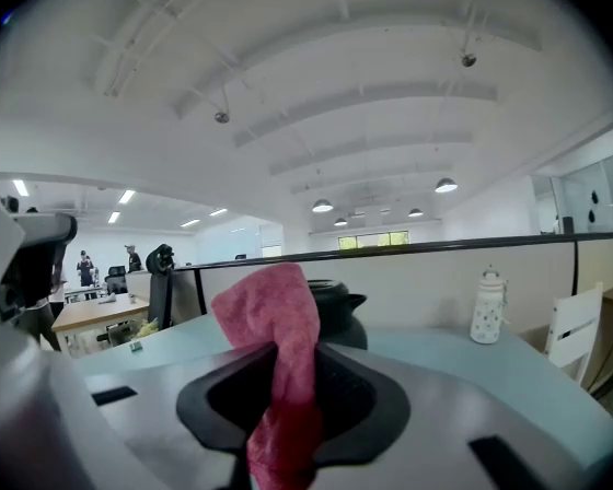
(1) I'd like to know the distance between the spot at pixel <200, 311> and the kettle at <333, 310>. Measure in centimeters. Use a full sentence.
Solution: The vector from the spot at pixel <200, 311> to the kettle at <333, 310> has a length of 93.2 centimeters.
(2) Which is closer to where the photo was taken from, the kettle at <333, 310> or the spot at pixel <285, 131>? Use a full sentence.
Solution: Between the kettle at <333, 310> and the spot at pixel <285, 131>, the one closer to the camera is the kettle at <333, 310>.
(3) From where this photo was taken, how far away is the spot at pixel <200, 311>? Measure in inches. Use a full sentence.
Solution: The camera sees the spot at pixel <200, 311> at a depth of 30.9 inches.
